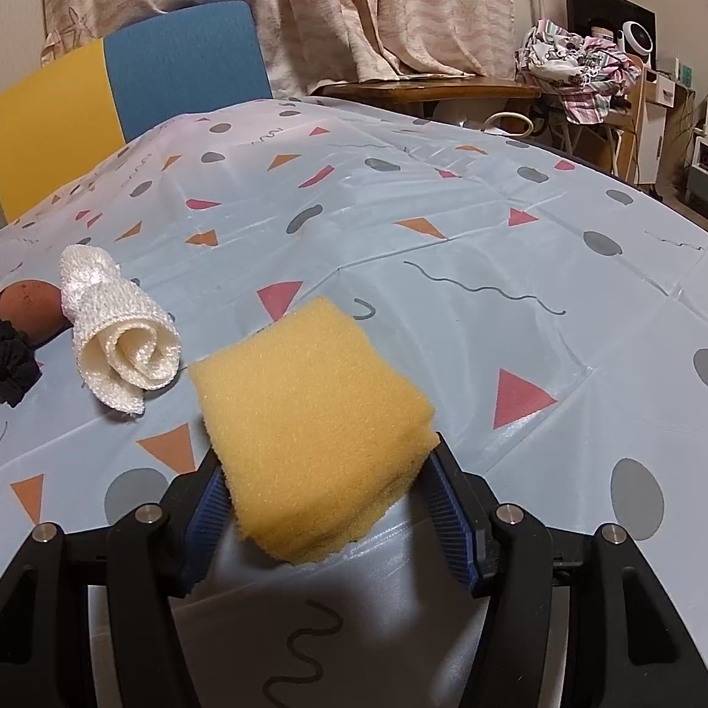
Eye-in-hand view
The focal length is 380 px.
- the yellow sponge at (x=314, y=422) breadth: 5.7 centimetres.
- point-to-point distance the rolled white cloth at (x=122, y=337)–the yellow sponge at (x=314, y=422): 10.0 centimetres.
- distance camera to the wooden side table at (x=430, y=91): 67.0 centimetres.
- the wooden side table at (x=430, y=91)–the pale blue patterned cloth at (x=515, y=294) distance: 73.6 centimetres.
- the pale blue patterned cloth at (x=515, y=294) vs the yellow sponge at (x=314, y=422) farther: The pale blue patterned cloth.
